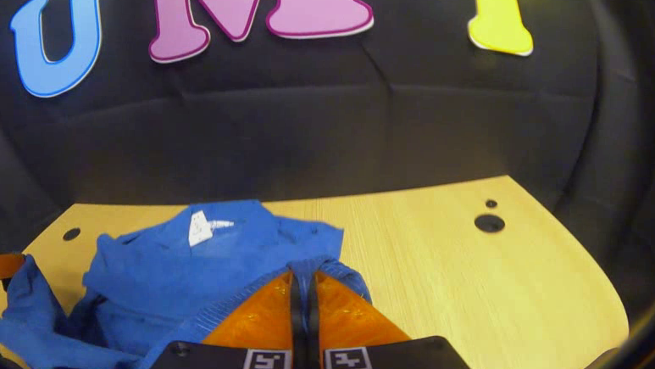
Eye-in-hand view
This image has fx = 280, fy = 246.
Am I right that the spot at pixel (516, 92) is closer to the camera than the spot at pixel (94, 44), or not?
no

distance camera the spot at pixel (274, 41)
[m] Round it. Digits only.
0.35

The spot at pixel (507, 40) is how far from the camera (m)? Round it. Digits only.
0.34

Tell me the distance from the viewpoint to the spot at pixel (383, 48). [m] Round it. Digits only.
0.36

